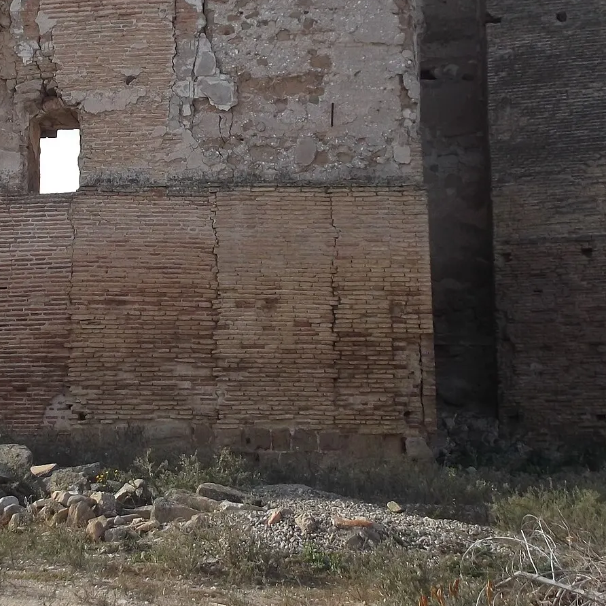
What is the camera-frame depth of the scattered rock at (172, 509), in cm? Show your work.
Edges: (151, 517), (200, 509)
Real size across the line of sight: about 33.6 cm
Apparent size = sqrt((200 - 151)^2 + (517 - 509)^2) = 50 px
Focal length: about 1280 px
Distance = focal length * real size / apparent size = 1280 * 33.6 / 50 = 860.2 cm
